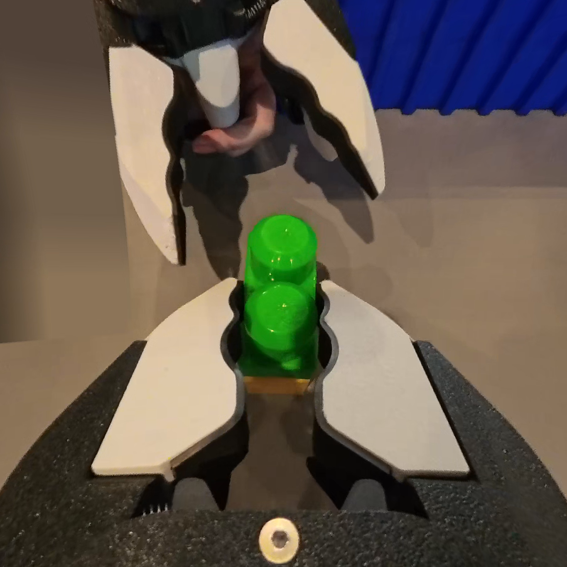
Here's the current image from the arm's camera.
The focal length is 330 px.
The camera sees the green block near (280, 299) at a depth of 12 centimetres.
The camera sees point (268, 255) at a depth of 13 centimetres.
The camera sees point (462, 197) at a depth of 25 centimetres.
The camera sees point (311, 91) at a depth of 15 centimetres.
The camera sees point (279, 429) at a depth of 18 centimetres.
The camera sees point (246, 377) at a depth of 13 centimetres.
